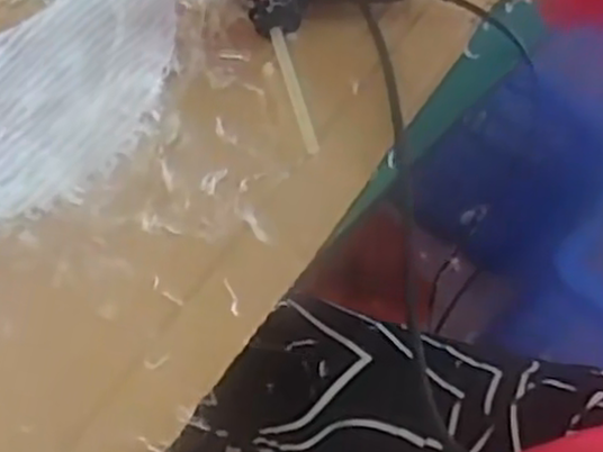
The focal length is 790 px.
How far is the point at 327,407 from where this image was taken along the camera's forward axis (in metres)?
0.54

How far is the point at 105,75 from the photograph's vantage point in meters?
0.46

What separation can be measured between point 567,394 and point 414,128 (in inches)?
7.44

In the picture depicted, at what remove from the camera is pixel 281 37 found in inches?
19.23

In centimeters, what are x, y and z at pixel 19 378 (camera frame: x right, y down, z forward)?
(-13.6, 7.4, 37.3)

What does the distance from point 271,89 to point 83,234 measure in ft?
0.48

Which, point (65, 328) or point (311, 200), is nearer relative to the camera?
point (65, 328)

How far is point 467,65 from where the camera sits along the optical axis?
0.51 meters

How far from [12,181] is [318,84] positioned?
194 mm

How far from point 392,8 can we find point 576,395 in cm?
26.0

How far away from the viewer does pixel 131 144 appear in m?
0.44

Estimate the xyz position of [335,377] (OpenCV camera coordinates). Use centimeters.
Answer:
(1.9, 9.5, 53.3)

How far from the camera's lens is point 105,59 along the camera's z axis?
46.4cm

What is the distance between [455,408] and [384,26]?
24.1 centimetres

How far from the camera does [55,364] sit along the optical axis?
0.38 metres

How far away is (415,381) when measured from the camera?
53.5 cm

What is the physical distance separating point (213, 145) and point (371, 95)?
0.10 m

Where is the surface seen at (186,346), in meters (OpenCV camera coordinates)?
(-0.058, 0.059, 0.394)

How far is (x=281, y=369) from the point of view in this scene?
539 mm
